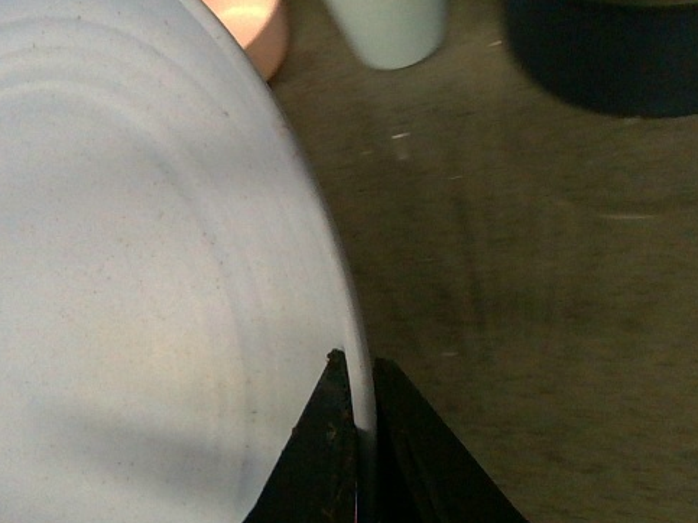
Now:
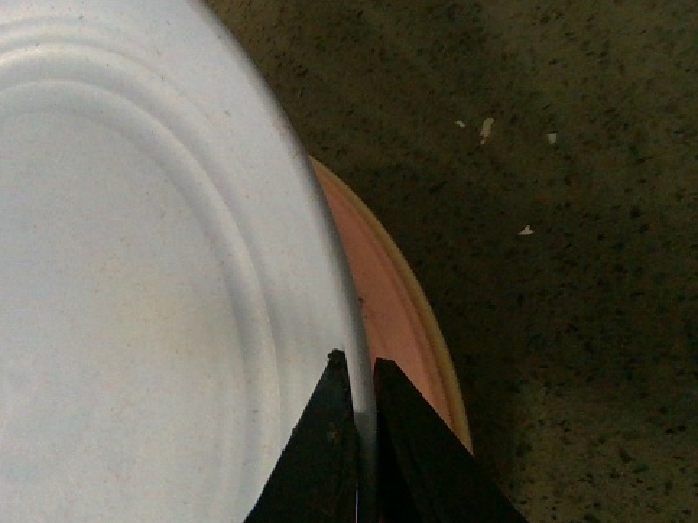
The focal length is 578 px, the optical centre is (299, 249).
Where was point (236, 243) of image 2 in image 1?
moved
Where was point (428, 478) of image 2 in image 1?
on the gripper
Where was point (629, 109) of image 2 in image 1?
hidden
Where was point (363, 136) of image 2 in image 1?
hidden
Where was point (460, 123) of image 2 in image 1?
hidden
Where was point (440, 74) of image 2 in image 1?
hidden
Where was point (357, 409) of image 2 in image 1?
on the gripper
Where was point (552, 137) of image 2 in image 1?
hidden
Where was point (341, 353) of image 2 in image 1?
on the gripper
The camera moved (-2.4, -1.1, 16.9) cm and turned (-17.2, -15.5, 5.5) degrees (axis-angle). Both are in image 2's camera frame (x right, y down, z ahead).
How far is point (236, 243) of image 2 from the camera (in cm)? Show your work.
Match in image 1: it moved, so can't triangulate
Depth by eye: about 12.1 cm
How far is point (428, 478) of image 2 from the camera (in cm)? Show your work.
Match in image 1: it moves with the camera, so can't triangulate
Depth by eye: about 7.1 cm
